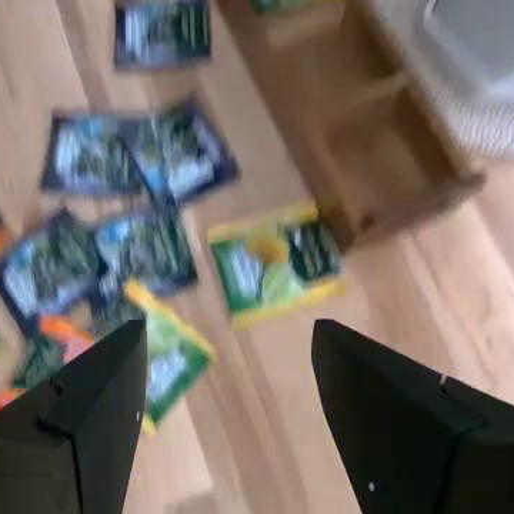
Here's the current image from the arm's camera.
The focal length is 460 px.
> For the gripper to distance itself from the wooden tray at (383, 169), does it need to move left or right?
left
> Which sideways direction should the gripper take to stay clear of the yellow lemon-lime sachet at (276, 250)?
left
> Please state whether the wooden tray at (383, 169) is down or up from the yellow lemon-lime sachet in the image frame.
up
